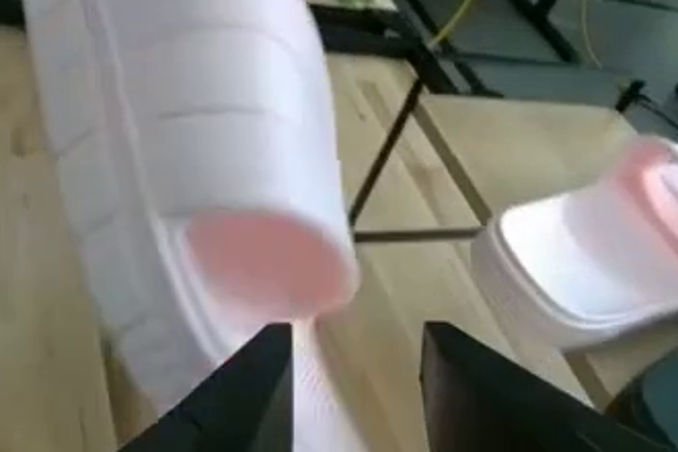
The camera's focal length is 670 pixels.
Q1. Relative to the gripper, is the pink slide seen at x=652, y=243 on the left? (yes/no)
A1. no

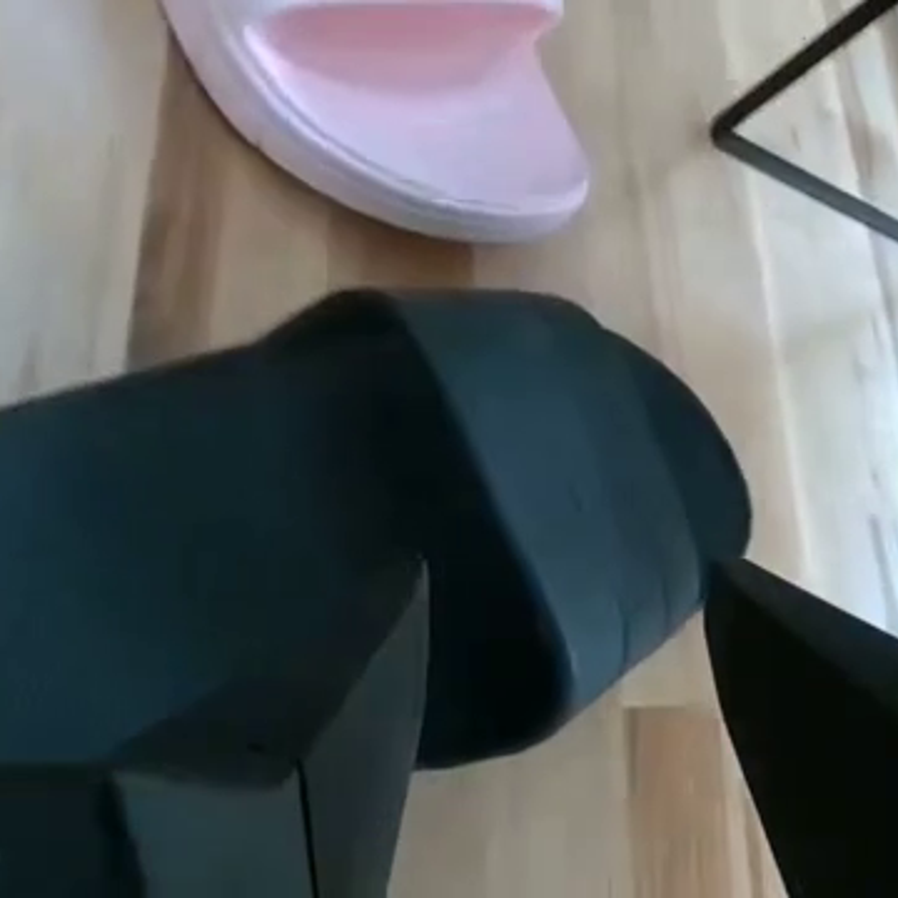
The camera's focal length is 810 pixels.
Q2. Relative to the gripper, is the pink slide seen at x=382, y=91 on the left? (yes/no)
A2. yes

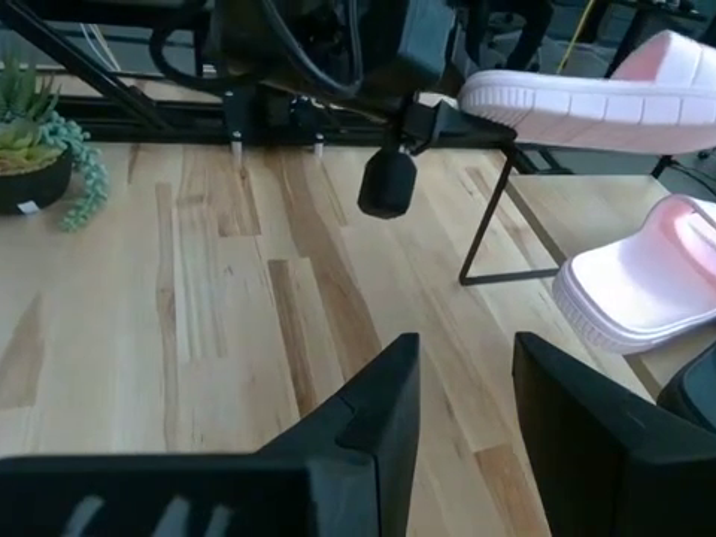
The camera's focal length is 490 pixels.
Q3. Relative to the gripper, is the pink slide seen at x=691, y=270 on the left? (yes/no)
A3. no

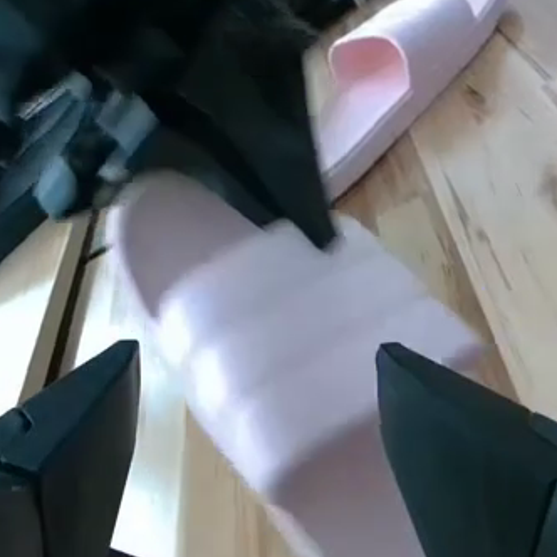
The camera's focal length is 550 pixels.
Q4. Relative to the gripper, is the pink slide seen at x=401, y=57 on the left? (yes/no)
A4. no

